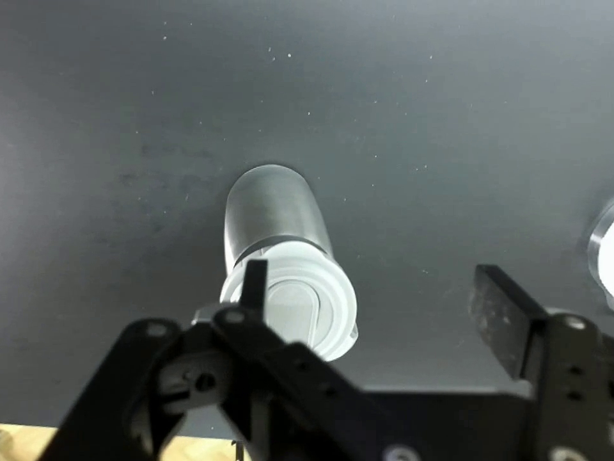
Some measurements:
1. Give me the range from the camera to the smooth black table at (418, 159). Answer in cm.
Estimated at 51.8 cm.
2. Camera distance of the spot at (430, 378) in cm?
Roughly 62.6 cm from the viewpoint.
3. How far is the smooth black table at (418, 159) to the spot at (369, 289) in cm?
It's about 16.2 cm.
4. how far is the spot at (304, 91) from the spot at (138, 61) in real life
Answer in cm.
Close to 16.4 cm.
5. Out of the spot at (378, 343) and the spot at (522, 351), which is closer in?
The nearer one is the spot at (522, 351).
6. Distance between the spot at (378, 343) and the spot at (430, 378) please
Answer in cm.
Roughly 9.3 cm in a straight line.
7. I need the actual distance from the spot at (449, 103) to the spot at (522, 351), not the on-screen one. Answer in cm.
Looks like 41.0 cm.
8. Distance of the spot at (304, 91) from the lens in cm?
About 47.7 cm.
